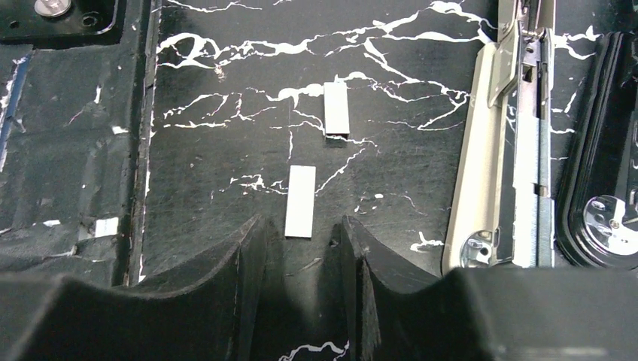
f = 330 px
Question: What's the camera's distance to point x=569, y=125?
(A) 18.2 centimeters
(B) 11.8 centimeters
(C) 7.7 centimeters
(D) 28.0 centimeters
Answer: (A)

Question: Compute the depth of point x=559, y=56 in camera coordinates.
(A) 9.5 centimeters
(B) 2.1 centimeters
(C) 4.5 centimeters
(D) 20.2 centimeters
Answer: (D)

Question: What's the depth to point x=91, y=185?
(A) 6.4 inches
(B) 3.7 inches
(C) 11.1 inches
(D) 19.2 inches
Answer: (A)

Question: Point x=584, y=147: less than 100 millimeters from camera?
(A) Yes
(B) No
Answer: (B)

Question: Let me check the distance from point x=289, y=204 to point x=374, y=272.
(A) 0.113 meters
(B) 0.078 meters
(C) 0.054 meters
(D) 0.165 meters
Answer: (B)

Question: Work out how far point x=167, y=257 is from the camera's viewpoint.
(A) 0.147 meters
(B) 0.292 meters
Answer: (A)

